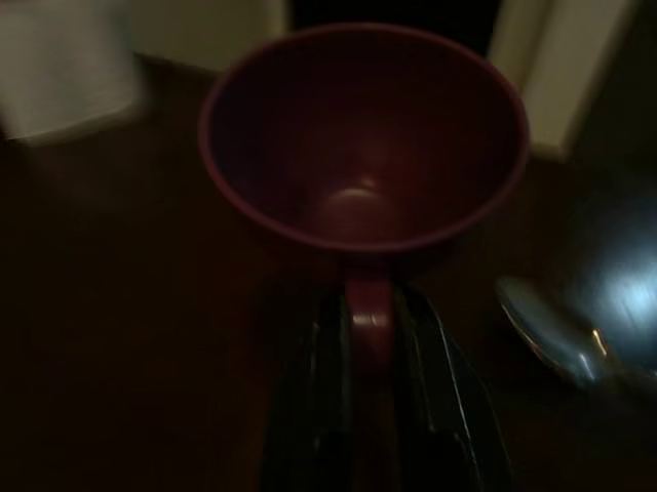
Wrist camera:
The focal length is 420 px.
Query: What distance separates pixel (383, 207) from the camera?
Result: 0.171 meters
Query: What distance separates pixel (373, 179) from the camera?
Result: 0.176 meters
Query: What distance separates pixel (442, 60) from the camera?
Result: 0.130 meters
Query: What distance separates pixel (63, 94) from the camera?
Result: 0.318 meters
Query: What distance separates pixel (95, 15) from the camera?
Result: 0.309 meters
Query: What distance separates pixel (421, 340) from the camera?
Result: 0.082 meters
